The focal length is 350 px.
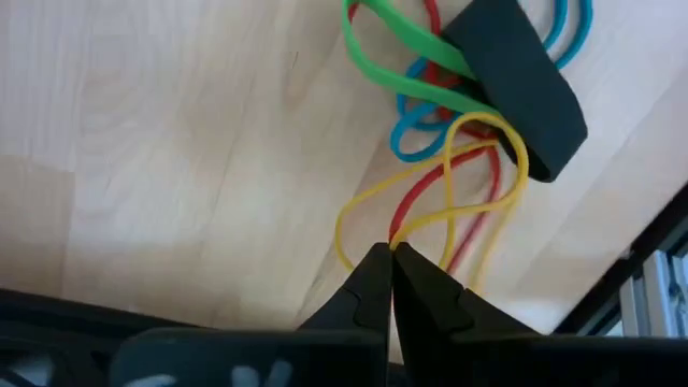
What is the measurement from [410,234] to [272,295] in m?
0.06

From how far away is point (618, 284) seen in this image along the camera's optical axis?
171mm

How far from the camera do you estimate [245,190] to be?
12.3 centimetres

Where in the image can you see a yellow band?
(450, 199)

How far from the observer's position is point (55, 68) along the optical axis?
0.10 metres

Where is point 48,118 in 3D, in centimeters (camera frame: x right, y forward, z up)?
(-9.0, 10.4, 2.4)

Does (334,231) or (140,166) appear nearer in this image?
(140,166)

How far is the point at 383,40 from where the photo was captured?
10.6 cm

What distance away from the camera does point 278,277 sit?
0.14m

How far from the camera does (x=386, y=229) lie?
137mm

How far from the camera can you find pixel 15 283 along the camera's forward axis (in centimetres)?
12.7

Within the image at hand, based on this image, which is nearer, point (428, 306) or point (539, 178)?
point (428, 306)

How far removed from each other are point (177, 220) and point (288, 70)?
0.07m

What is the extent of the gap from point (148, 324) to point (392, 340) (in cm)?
10.5

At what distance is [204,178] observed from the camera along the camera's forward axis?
119 millimetres

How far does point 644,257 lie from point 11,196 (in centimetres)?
25.9

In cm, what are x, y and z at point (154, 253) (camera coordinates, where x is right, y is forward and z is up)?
(-7.2, 12.9, -2.1)
